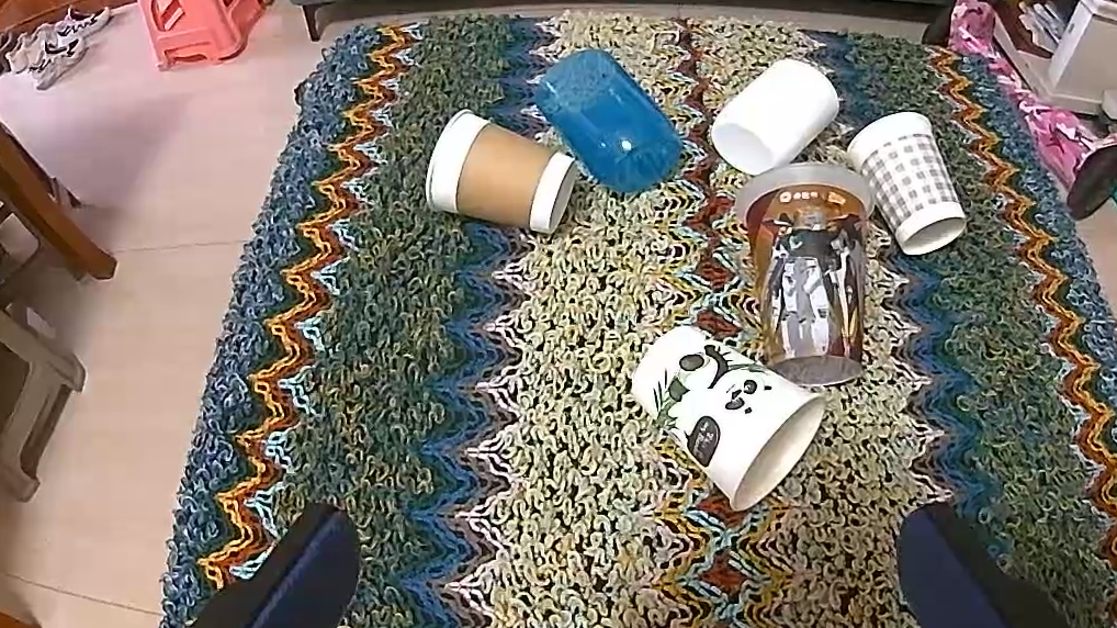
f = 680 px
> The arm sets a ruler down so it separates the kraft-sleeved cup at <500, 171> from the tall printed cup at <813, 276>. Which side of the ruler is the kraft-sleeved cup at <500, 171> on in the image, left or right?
left
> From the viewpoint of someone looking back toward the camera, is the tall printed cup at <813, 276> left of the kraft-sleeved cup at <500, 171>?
yes
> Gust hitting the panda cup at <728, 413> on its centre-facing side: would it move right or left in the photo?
right
